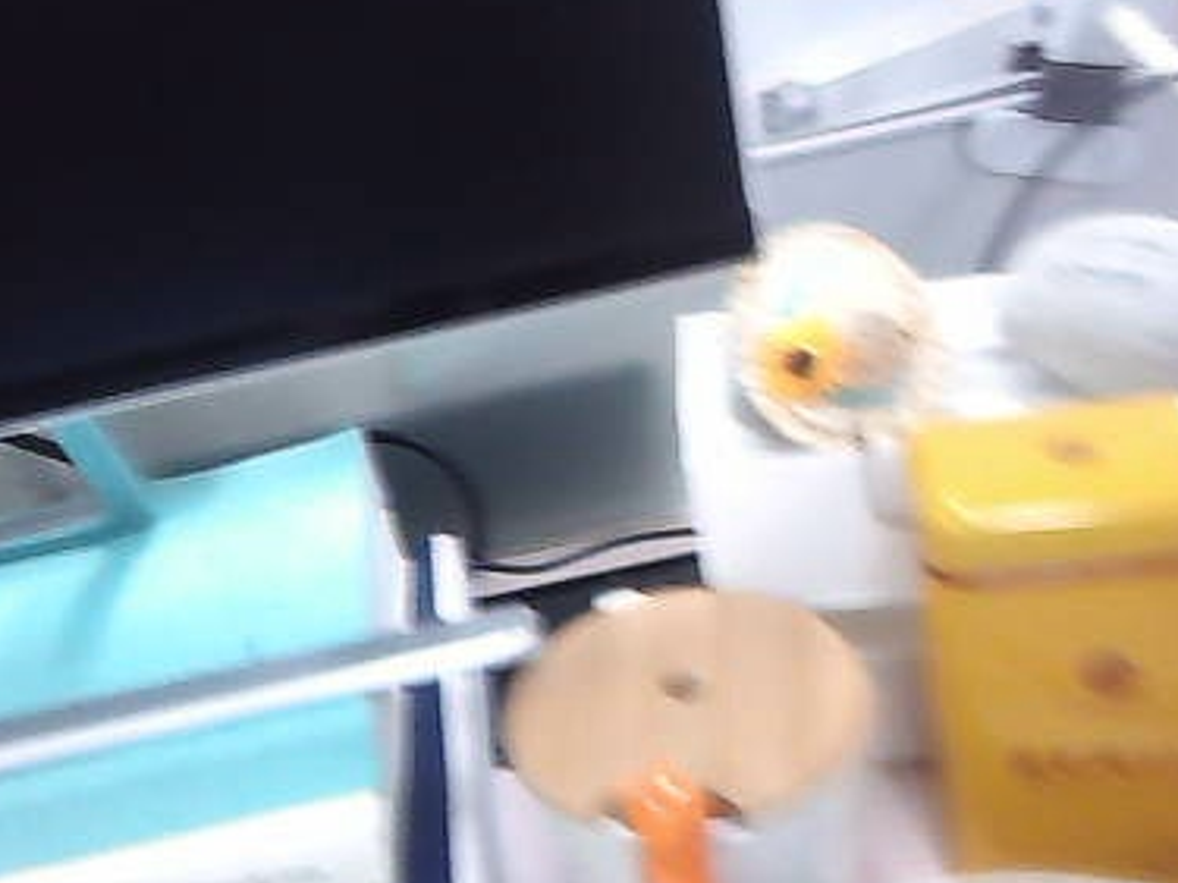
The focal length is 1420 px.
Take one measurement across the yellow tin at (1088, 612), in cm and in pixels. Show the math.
True size ~ 13.5 cm
Edges: (1085, 404), (1093, 873)
Size in the image = sqrt((1093 - 1085)**2 + (873 - 404)**2) = 469 px
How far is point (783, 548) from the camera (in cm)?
45.2
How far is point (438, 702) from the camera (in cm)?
48.3
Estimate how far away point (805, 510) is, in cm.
44.6
